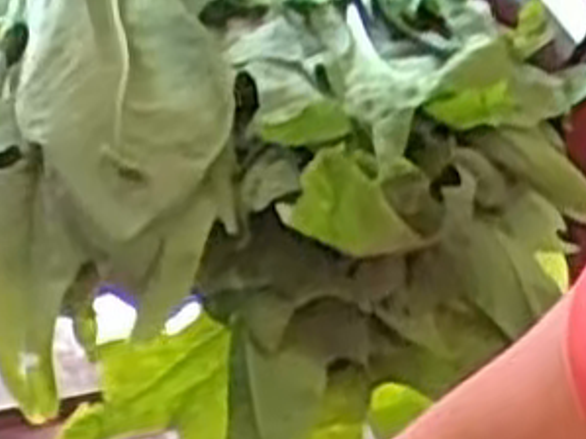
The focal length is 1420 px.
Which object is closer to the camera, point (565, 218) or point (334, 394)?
point (334, 394)

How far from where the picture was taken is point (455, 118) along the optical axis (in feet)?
1.784

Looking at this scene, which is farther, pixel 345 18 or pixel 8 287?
pixel 345 18

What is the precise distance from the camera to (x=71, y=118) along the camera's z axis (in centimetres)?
56.3

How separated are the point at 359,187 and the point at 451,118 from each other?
0.059 meters

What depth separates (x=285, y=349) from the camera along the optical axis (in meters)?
0.545

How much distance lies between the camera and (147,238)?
0.523m

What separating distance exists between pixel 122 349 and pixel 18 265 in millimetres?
56

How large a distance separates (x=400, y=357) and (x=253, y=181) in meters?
0.090

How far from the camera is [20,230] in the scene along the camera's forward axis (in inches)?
21.79

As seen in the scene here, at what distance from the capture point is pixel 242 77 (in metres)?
0.569

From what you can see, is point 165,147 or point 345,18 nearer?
point 165,147

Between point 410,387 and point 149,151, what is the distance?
14.3cm

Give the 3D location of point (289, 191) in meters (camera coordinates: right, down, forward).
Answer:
(-0.002, -0.011, 0.537)

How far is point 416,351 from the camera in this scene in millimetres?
563

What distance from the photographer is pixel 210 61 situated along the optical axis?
1.940ft

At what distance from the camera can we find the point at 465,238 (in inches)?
21.76

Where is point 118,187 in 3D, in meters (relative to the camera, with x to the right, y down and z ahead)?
(-0.067, -0.012, 0.539)

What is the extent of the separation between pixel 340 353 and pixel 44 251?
122 mm

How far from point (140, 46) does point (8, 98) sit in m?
0.059

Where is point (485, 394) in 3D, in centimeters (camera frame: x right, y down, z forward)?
(4.7, 4.3, 35.0)
